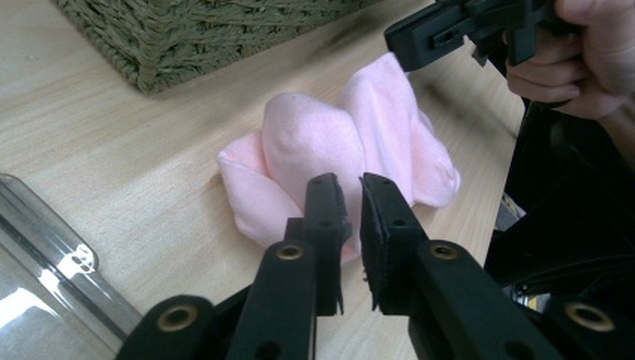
Would the sock at (337,150) be farther from the viewpoint than the surface at (445,338)?
Answer:
Yes
how much behind the surface at (155,282) is the surface at (559,218)
Report lengths in metres.
Answer:
0.249
How far off is the surface at (596,113) from whoever took this picture (metres)?
Answer:
0.232
What's the z-distance of the surface at (336,30) from the camera (metres)?
Answer:
0.248
Does the surface at (210,86) lie farther from the camera than the surface at (336,327)?
Answer:
Yes
How far apart, point to point, are the surface at (336,30) and the sock at (337,150) (metres)?
Answer:
0.170
Not the pixel distance, the real one: how far is the surface at (445,338) from the surface at (559,218) (metres)?
Answer:
0.391
Please estimate how far the surface at (155,282) lies from the surface at (210,86). Report lengths in metres.
Answer:
0.098
